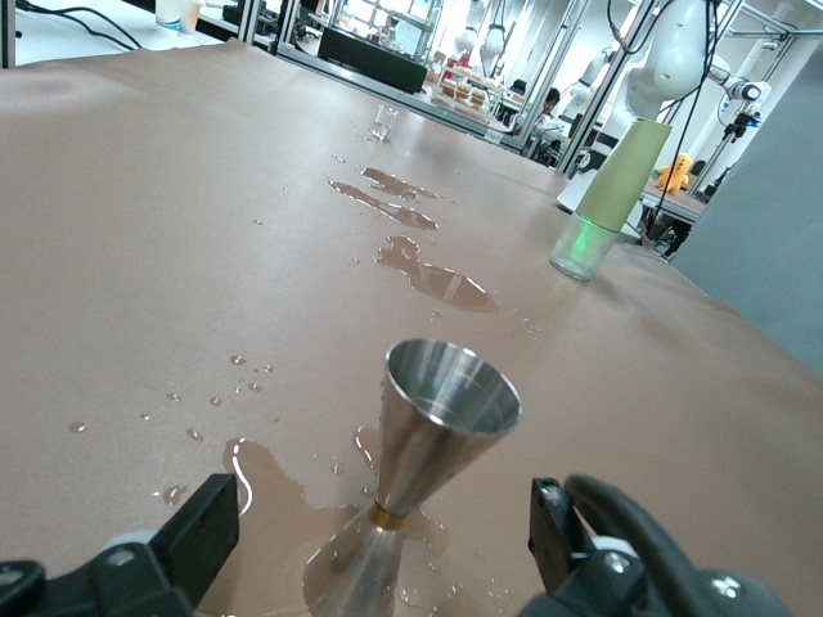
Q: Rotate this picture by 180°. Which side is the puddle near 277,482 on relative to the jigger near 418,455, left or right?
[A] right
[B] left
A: [A] right
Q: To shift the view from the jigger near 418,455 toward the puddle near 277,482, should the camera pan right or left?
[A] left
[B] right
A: [A] left
